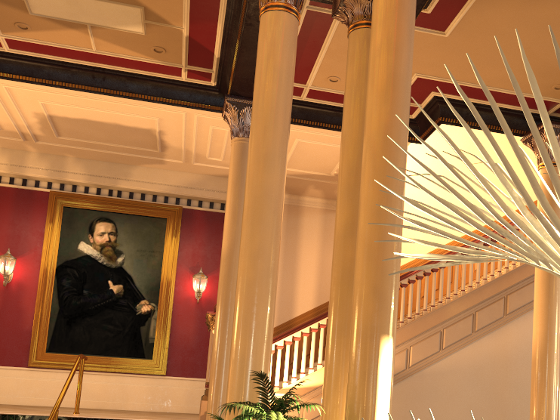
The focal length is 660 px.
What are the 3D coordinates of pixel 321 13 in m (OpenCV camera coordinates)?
(0.45, -2.15, 7.77)

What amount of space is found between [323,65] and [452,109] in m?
8.53

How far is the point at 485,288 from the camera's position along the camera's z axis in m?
10.6

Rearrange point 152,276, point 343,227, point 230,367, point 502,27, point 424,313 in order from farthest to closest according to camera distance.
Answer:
point 152,276, point 424,313, point 502,27, point 343,227, point 230,367

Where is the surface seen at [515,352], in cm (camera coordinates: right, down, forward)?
(399, 235, 1051)

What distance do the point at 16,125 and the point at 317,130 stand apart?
5.20 m

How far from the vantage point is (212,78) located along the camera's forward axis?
950 cm

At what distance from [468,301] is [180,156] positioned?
19.8 ft

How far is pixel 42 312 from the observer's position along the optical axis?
508 inches

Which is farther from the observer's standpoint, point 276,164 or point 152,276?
point 152,276

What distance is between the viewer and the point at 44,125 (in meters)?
12.0

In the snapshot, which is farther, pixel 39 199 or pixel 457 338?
pixel 39 199

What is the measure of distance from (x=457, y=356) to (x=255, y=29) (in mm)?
5995

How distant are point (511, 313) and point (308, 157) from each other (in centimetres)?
462

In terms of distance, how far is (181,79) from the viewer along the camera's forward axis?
377 inches

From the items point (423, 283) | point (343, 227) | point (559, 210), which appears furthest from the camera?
point (423, 283)

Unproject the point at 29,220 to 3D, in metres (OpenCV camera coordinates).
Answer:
(-4.84, 0.25, 13.40)

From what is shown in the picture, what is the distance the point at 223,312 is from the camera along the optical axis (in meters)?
8.60

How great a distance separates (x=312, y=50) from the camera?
28.1 ft

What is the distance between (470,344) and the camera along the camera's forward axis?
10.4 metres

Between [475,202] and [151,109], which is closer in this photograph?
[151,109]

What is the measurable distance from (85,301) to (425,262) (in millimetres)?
7267

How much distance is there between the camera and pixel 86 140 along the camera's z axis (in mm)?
12518
